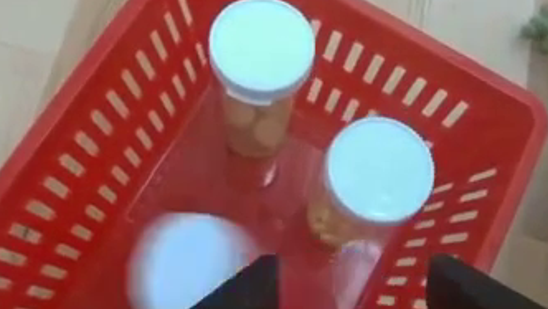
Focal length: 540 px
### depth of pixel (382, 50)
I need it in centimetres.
15.5 centimetres or so.

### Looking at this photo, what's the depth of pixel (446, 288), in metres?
Close to 0.090 metres.

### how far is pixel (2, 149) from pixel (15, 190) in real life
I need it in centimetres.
About 6.7 centimetres.

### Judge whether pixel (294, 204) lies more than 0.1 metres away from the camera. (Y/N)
Y

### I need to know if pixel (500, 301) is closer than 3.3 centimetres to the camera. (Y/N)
N

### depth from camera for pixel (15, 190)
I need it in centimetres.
It's roughly 13.1 centimetres from the lens.

